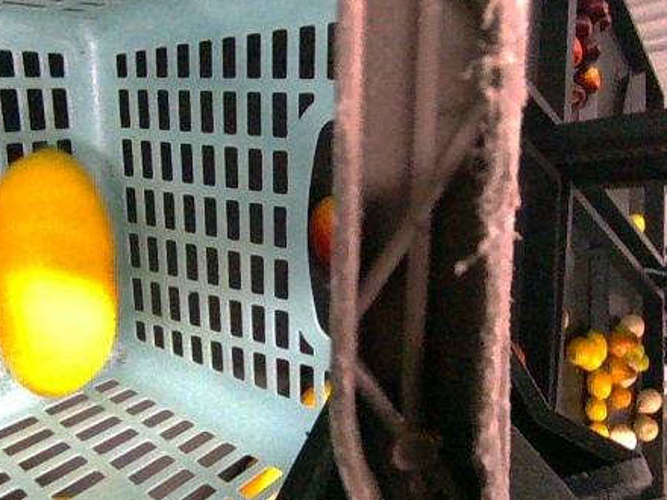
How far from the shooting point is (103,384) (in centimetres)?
35.3

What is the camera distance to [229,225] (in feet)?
1.00

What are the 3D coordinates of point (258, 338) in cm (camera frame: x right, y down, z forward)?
(-3.8, 4.5, 31.2)

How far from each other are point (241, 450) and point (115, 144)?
0.581ft

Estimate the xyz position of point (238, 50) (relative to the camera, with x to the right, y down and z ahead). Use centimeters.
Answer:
(-4.3, -9.1, 27.5)

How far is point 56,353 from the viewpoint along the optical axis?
28.9 centimetres

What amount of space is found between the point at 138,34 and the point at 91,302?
135mm

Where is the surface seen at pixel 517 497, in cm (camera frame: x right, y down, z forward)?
(2.2, 3.0, 7.3)

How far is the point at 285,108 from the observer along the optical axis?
10.65 inches

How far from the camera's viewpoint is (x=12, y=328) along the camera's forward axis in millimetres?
278

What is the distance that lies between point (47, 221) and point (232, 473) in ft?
0.48

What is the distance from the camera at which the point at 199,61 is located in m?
0.29

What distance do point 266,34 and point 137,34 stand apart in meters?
0.08

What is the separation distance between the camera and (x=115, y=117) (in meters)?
0.33

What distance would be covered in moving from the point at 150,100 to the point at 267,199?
0.285 ft

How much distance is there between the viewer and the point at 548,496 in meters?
0.07

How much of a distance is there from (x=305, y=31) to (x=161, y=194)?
0.12 metres

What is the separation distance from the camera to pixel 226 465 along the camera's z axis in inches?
11.41
